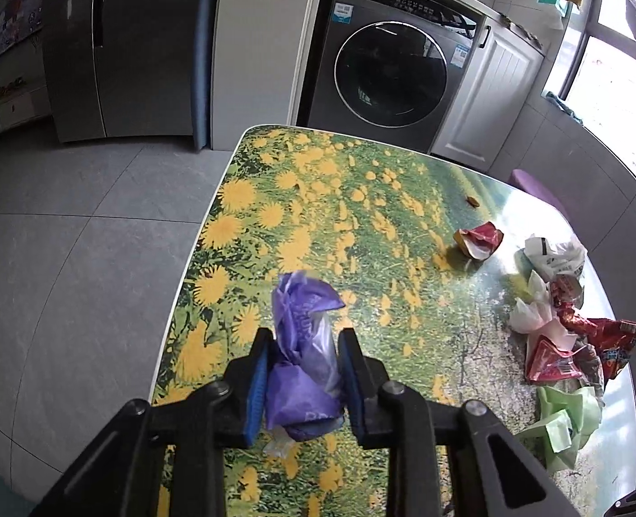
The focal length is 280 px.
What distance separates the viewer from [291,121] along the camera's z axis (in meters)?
1.067

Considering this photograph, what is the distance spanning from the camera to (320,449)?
4.62 inches

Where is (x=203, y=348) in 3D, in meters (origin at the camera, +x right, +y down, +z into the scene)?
(-0.063, 0.050, 0.140)

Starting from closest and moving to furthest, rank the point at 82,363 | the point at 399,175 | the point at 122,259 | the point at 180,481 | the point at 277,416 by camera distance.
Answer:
1. the point at 180,481
2. the point at 277,416
3. the point at 399,175
4. the point at 82,363
5. the point at 122,259

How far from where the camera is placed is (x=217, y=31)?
0.696 meters

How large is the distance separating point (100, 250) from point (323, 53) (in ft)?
3.465

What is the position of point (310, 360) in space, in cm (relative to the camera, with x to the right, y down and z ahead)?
(-0.3, 3.9, 10.0)

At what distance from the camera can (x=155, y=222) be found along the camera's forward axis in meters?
0.786

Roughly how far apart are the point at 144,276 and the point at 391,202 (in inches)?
27.26

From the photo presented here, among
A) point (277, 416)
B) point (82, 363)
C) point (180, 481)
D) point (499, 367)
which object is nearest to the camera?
point (180, 481)

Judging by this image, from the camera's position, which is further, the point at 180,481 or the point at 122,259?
the point at 122,259

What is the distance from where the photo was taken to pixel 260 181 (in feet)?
0.792

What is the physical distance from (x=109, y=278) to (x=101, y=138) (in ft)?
3.239

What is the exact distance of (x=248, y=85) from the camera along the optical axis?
0.885 m

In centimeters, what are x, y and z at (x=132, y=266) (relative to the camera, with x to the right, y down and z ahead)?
(-53.6, 2.1, 67.3)

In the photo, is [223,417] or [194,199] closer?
[223,417]

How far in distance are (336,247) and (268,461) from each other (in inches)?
5.92

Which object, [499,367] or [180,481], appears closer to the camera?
[180,481]

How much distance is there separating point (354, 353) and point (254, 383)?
1.52 inches

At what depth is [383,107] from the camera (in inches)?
40.44

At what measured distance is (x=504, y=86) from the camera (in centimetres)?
91.2

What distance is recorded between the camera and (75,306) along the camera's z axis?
553 millimetres

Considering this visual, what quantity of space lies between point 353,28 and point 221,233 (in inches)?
40.91
